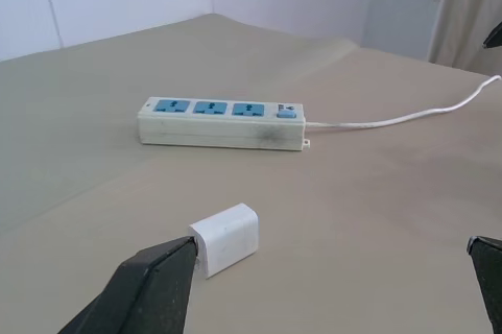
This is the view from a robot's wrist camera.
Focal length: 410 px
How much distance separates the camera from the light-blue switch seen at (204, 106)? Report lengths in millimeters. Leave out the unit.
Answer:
435
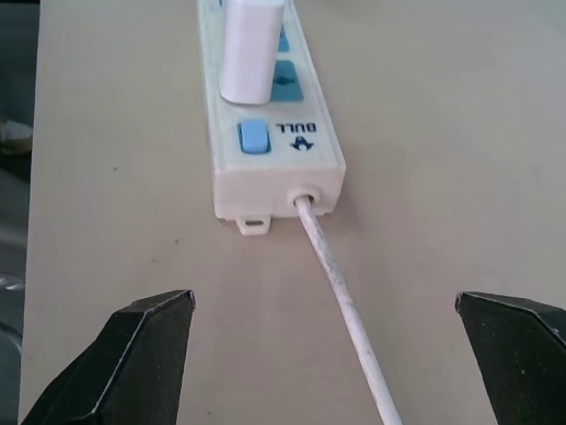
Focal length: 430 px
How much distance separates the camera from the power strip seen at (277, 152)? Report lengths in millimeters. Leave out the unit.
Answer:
180
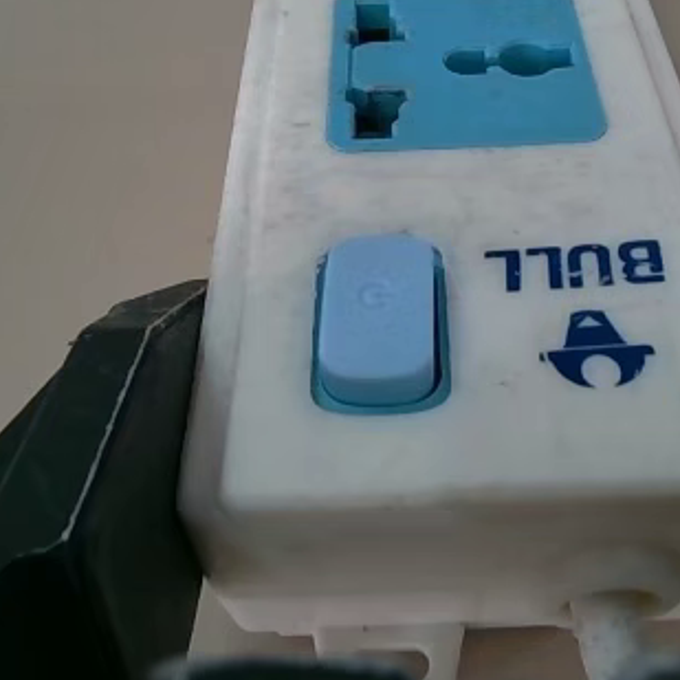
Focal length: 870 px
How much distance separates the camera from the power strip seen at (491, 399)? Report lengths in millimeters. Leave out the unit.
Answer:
75
